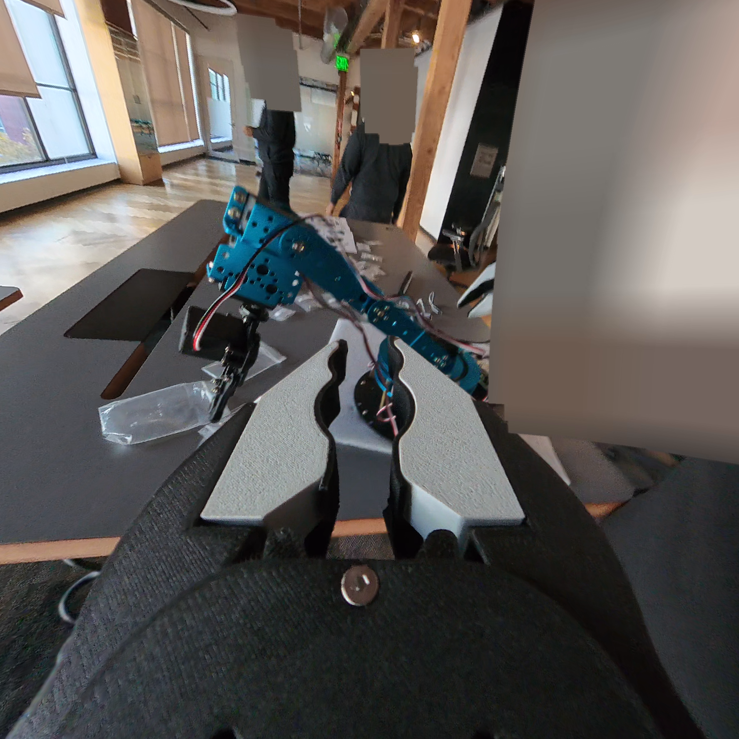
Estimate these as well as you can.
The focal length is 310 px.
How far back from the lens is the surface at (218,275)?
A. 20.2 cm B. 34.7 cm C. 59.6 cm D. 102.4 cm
A
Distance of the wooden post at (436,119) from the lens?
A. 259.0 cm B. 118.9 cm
A
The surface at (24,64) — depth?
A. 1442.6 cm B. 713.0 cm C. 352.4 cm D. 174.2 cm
C
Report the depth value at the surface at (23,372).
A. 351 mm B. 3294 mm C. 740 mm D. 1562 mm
A
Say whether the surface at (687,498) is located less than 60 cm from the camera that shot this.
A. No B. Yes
B
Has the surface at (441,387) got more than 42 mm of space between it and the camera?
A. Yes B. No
A
